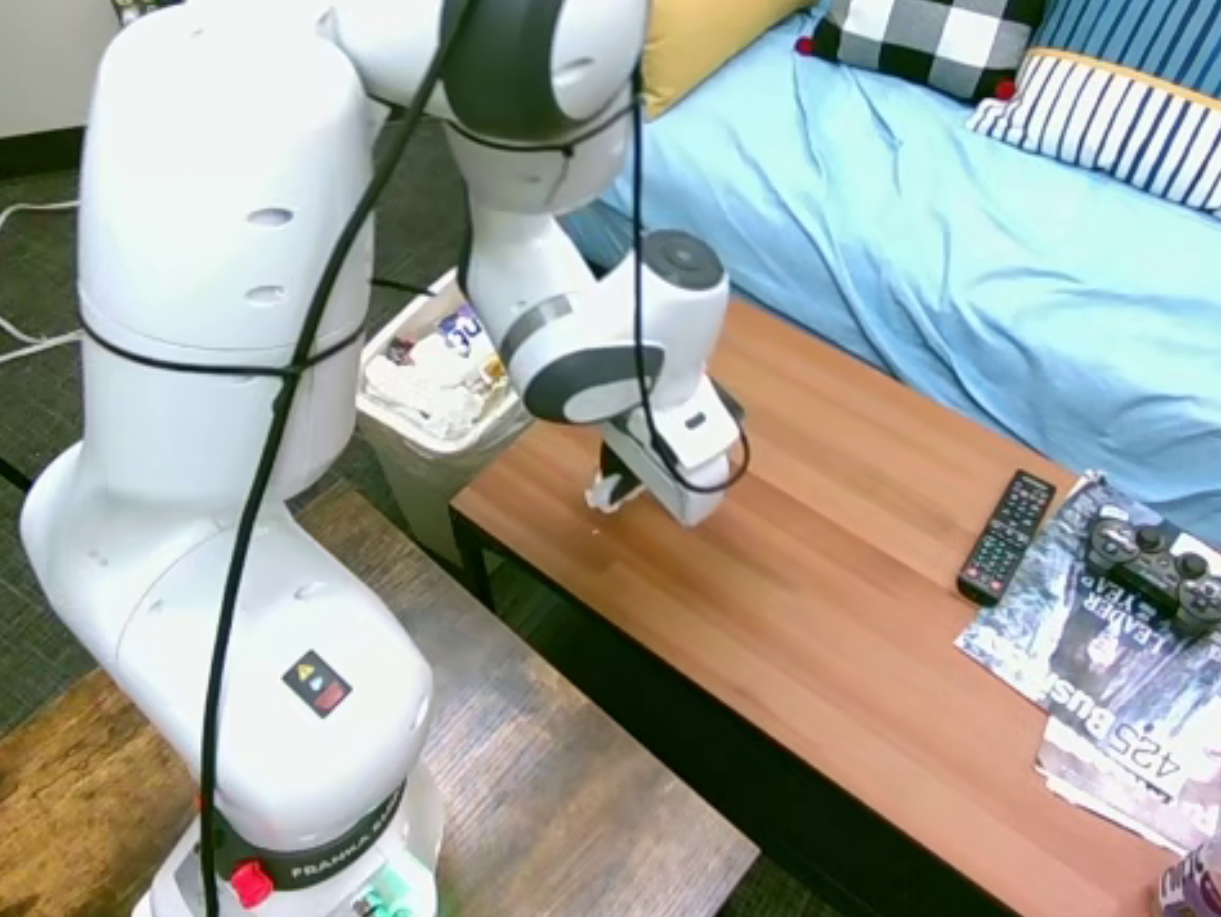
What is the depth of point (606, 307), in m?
0.742
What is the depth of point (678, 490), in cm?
87.6
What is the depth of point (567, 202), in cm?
58.0
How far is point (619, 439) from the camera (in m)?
0.923
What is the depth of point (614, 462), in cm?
96.5
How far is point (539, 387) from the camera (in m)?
0.737
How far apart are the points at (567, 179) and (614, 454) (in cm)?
44.5
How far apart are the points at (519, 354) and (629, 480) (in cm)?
25.4
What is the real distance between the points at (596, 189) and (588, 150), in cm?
3.4
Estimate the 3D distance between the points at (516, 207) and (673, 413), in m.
0.306
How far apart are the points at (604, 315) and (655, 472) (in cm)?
21.2
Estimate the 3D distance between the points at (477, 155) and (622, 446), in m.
0.416
